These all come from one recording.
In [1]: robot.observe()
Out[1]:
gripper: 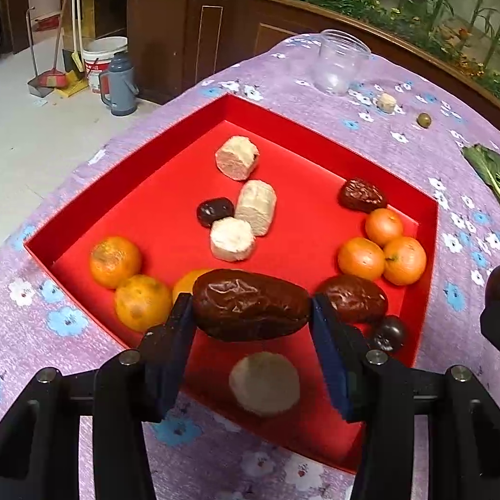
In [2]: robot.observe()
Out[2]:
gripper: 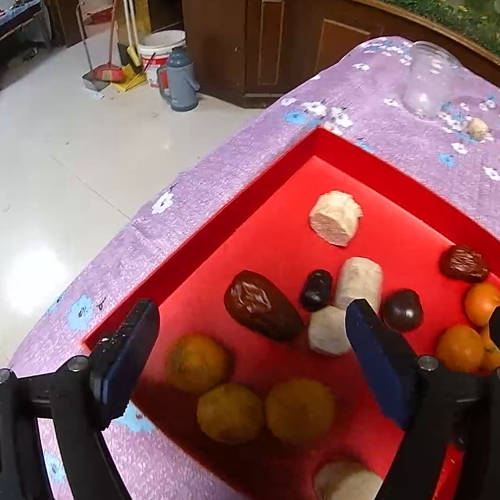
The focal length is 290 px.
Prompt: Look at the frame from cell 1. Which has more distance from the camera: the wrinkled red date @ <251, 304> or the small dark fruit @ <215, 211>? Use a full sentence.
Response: Seen from the camera, of the small dark fruit @ <215, 211> and the wrinkled red date @ <251, 304> the further one is the small dark fruit.

